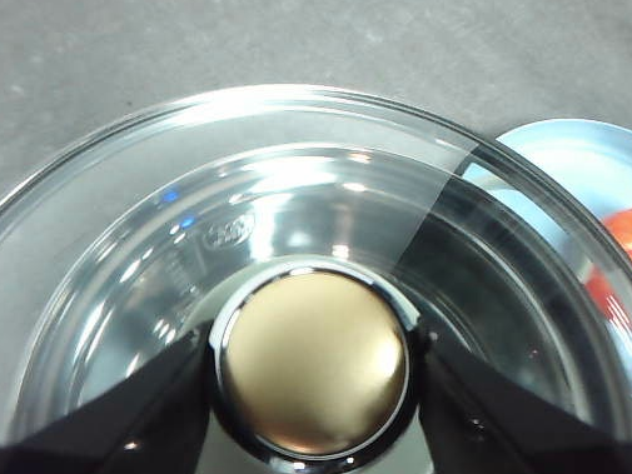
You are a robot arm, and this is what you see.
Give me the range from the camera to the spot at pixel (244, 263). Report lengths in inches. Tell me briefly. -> Roughly 7.5 inches from the viewpoint.
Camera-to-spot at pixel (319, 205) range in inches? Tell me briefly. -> 7.6 inches.
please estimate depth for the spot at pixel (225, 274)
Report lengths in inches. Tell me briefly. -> Looks like 7.4 inches.
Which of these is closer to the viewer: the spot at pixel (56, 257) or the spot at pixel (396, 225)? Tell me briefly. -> Looks like the spot at pixel (396, 225).
